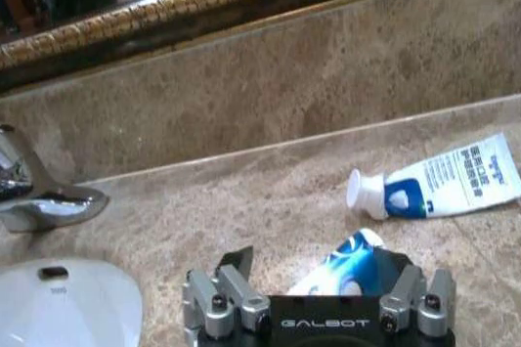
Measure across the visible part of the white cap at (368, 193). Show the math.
Real size: about 3.3 cm
Edges: (347, 191), (383, 196)
Apparent size = sqrt((383 - 347)^2 + (196 - 191)^2) = 36 px
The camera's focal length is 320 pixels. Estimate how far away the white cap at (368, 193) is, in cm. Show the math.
Distance from the camera = focal length * real size / apparent size = 320 * 3.3 / 36 = 29.3 cm
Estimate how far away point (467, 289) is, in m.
0.23
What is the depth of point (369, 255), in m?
0.23
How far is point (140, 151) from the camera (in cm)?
47.8
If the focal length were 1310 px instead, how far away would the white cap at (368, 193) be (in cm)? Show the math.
Distance from the camera = focal length * real size / apparent size = 1310 * 3.3 / 36 = 120.1 cm
